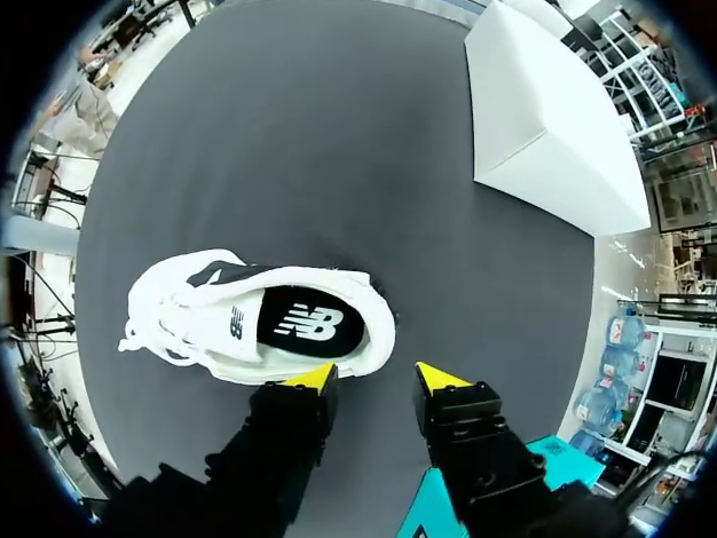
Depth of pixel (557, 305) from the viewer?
27.4 centimeters.
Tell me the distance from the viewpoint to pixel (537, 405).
26.3 centimeters.
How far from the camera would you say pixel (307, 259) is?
24.4 centimeters.
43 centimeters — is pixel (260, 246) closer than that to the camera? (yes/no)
Yes.
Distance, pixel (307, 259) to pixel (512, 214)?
26.8 centimeters.
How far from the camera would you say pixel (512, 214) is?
27.1 centimeters.
